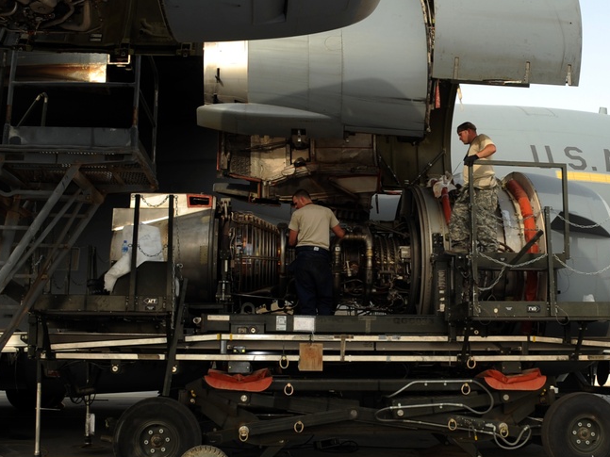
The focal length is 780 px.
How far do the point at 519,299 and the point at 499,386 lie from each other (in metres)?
0.97

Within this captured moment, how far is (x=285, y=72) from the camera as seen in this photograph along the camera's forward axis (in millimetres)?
8148

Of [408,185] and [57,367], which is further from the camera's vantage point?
[408,185]

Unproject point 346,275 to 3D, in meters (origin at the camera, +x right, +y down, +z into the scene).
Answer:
(0.46, 0.52, 8.56)

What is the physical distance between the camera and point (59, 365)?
7809 mm

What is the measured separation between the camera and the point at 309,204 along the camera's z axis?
8.42 metres

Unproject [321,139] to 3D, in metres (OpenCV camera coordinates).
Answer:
(0.19, -1.01, 8.93)

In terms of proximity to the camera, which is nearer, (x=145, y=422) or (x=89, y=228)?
(x=145, y=422)

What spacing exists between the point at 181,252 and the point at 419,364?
276 centimetres

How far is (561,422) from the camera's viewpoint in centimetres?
755

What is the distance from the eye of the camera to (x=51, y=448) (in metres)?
9.86

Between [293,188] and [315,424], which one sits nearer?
[315,424]

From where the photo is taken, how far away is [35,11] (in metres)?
5.30

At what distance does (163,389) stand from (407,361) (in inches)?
94.7

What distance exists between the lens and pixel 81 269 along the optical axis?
10087 mm

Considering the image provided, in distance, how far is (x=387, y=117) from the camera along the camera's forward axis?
8.24m

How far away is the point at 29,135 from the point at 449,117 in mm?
4968

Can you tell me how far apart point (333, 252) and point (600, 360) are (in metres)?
3.04

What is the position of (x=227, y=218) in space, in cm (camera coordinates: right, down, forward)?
(-83, -11, 840)

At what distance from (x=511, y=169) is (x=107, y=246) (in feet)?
18.1

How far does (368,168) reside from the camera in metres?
9.17
